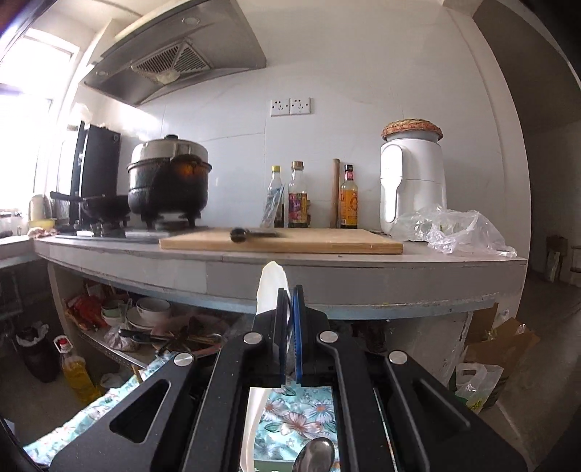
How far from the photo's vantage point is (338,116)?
2.665ft

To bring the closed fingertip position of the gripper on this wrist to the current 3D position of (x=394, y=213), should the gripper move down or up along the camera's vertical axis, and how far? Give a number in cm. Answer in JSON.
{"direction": "up", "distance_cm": 10.9}

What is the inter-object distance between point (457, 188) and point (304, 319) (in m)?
1.02

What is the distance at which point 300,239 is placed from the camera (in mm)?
385

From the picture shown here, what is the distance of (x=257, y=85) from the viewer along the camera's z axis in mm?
853

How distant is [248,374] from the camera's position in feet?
0.21

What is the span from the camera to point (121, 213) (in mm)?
740

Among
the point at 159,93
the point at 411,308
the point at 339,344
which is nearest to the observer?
the point at 339,344

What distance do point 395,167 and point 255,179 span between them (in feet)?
1.85

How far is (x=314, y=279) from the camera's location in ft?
1.03

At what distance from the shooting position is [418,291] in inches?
11.42

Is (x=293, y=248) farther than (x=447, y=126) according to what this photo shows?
No

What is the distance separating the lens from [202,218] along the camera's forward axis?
0.96 m

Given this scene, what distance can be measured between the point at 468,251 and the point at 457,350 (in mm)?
227

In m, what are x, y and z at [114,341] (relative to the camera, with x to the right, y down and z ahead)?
(-0.658, 0.385, 0.592)

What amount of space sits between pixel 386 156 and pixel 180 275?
23.89 inches

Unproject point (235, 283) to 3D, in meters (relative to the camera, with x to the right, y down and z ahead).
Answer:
(-0.081, 0.068, 0.336)

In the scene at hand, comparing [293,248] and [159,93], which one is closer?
[293,248]

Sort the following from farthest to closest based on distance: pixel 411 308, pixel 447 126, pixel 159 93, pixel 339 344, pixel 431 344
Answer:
pixel 159 93 > pixel 447 126 > pixel 431 344 > pixel 411 308 > pixel 339 344

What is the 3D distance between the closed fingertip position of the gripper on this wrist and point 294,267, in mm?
190

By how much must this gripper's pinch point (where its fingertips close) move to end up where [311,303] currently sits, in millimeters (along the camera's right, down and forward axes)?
(33, 57, 191)

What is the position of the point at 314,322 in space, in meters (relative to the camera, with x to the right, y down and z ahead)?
(0.011, 0.036, 0.091)

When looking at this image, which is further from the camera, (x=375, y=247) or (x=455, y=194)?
(x=455, y=194)

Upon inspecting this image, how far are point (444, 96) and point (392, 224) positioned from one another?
0.81 meters

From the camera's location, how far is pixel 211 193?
3.092 ft

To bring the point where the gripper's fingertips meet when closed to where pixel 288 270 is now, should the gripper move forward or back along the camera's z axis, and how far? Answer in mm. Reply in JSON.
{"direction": "forward", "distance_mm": 191}

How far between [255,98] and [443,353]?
1128 mm
